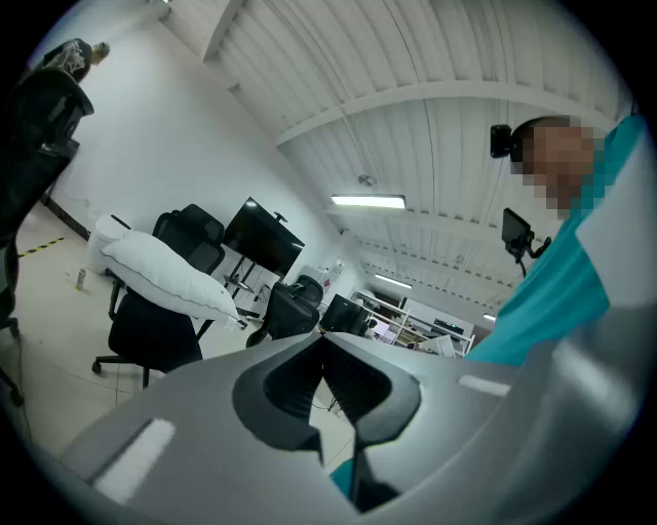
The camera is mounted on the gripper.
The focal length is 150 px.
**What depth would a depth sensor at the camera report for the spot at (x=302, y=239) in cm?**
Depth: 302 cm.

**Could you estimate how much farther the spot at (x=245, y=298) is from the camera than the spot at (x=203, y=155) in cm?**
The spot at (x=245, y=298) is farther by 95 cm.

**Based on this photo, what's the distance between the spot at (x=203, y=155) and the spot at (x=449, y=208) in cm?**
Just about 328 cm.

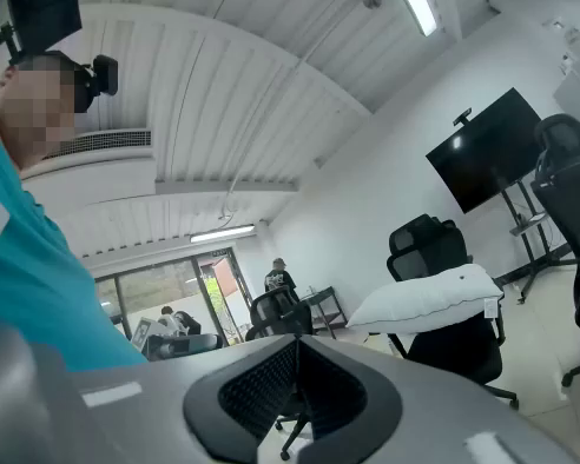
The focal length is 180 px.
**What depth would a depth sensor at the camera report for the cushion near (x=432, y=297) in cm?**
Depth: 53 cm.

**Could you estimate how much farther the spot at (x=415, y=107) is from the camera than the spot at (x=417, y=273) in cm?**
The spot at (x=415, y=107) is farther by 74 cm.

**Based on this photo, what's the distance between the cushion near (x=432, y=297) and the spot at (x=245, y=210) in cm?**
Just about 338 cm.

